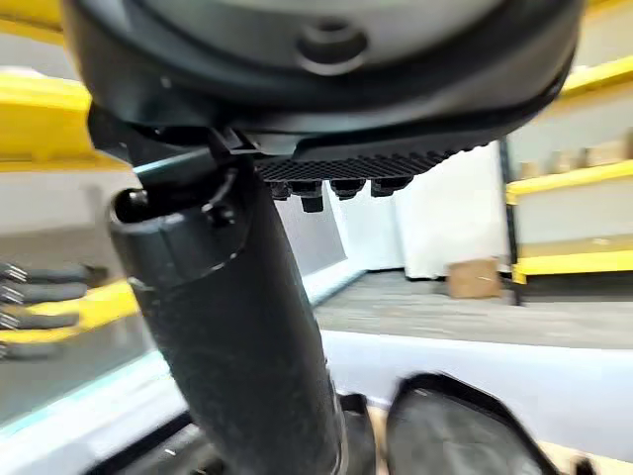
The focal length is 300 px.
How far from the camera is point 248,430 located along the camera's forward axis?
3.00 inches

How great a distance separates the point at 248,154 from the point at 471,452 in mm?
274

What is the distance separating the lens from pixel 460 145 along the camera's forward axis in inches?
2.54

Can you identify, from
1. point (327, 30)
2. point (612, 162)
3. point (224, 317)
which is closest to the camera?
point (327, 30)

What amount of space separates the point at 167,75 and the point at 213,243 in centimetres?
2.9

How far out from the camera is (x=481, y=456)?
0.734 feet

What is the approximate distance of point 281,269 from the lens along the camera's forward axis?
71mm

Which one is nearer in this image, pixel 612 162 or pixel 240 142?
pixel 240 142

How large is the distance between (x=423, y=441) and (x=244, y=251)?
0.265m

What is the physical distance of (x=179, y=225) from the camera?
5.6 centimetres

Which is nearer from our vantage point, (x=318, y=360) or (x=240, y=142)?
(x=240, y=142)

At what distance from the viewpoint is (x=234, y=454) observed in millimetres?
79

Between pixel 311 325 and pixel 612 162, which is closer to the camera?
pixel 311 325

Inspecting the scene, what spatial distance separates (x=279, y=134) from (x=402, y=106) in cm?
2.3

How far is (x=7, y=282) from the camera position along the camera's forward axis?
254 millimetres

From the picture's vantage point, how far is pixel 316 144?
2.46 inches

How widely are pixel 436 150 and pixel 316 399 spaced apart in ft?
0.229

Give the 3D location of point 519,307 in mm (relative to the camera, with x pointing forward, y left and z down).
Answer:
(1301, -880, 256)

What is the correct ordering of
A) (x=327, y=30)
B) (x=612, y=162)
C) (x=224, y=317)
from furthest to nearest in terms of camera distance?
1. (x=612, y=162)
2. (x=224, y=317)
3. (x=327, y=30)

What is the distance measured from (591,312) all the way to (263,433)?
4.856 feet

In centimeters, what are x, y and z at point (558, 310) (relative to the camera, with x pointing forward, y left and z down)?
(119.5, -96.3, 24.7)

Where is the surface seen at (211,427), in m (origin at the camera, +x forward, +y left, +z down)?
(0.077, 0.028, 0.046)

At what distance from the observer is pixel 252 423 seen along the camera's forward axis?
0.248 feet
